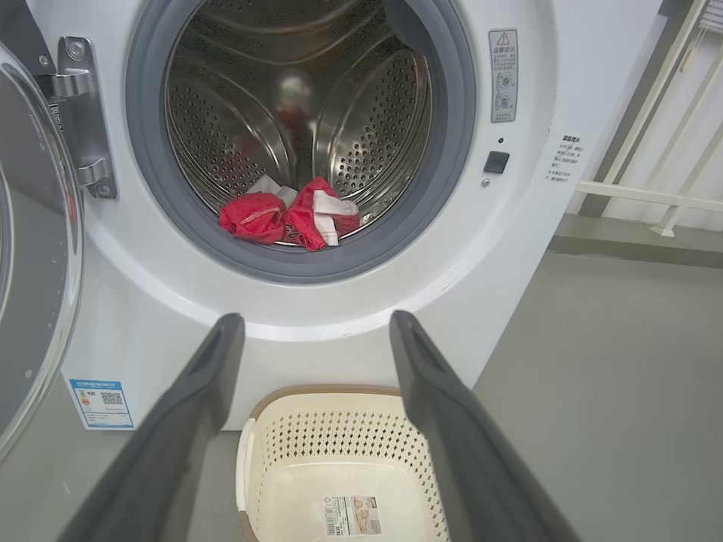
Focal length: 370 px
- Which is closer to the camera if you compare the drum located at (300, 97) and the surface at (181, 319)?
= surface at (181, 319)
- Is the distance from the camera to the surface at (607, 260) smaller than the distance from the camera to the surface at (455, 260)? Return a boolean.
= false
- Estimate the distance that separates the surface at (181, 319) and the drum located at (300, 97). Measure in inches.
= 17.3
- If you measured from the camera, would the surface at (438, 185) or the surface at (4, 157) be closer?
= surface at (4, 157)
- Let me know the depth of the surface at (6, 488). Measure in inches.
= 17.0
